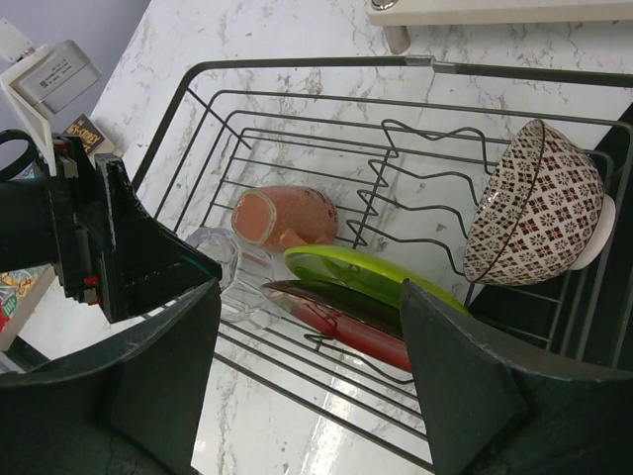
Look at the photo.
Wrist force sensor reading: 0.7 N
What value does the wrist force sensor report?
The wrist force sensor reports 0.7 N.
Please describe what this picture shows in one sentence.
The picture shows a dark wire dish rack on a marble-patterned surface, holding a pink cup, a clear glass, a green plate, a red dish and a patterned bowl, with black gripper parts visible at the edges.
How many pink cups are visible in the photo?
There is one pink cup visible.
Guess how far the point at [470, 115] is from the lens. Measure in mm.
382 mm
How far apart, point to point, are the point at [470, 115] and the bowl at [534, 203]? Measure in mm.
205 mm
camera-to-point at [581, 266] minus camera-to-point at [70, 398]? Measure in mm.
182 mm
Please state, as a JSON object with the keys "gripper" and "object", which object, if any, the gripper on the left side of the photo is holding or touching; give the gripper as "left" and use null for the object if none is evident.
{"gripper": "left", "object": "clear glass"}
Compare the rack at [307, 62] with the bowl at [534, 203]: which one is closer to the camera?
the bowl
